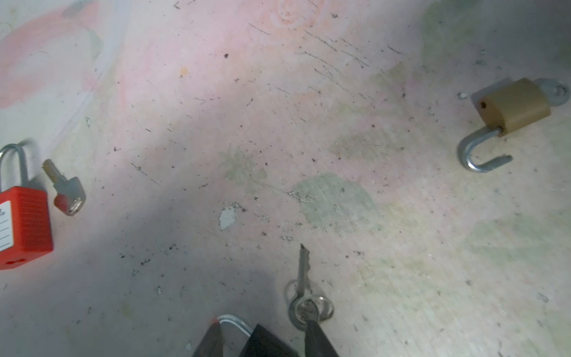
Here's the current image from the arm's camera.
i need the depth for the red padlock at pixel (x=13, y=227)
A) 384 mm
B) 134 mm
C) 227 mm
B)
What distance is the ringed key at pixel (x=304, y=304) from the camera at?
A) 124 mm
B) 85 mm
A)
Looking at this photo, what's the depth of the red-headed key at pixel (x=65, y=191)?
A) 554 mm
B) 156 mm
C) 83 mm
D) 294 mm
B)
How much distance separates the camera from the surface at (x=536, y=211)?
A) 64 mm
B) 33 mm
C) 124 mm
C)
